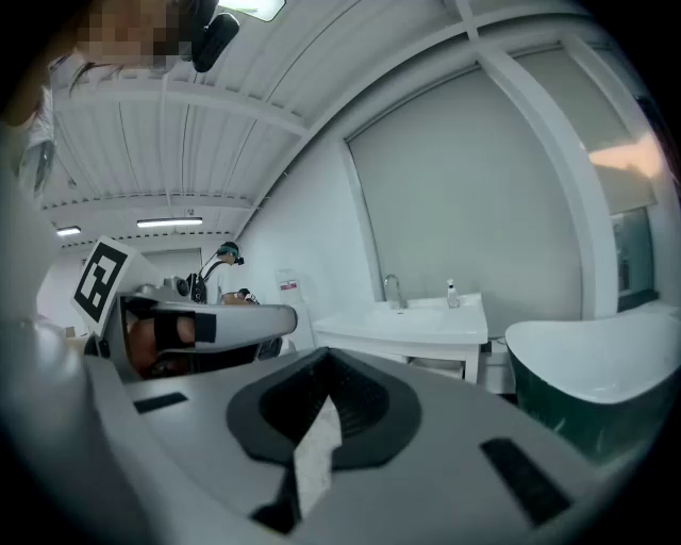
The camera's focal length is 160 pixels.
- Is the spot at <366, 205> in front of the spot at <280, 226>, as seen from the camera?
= yes
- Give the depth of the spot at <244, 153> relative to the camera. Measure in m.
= 1.6
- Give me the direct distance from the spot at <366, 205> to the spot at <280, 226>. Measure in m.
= 1.4
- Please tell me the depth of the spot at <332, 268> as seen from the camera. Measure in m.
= 1.6
